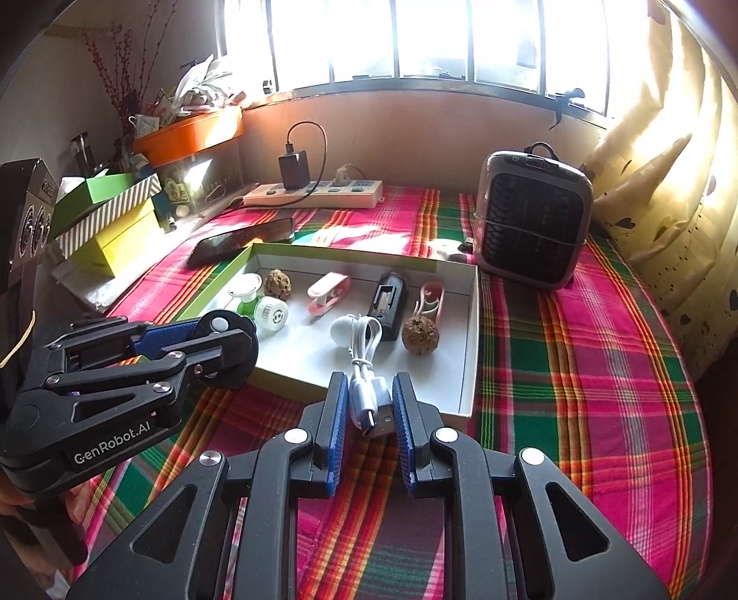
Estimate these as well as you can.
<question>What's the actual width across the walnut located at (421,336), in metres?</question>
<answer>Maybe 0.028 m.</answer>
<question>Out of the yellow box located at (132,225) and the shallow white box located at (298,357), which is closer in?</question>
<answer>the shallow white box</answer>
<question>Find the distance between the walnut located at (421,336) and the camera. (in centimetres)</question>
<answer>About 20.1 cm.</answer>
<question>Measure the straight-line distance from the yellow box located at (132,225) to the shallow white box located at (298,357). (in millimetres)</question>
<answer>I'd say 451 mm.</answer>
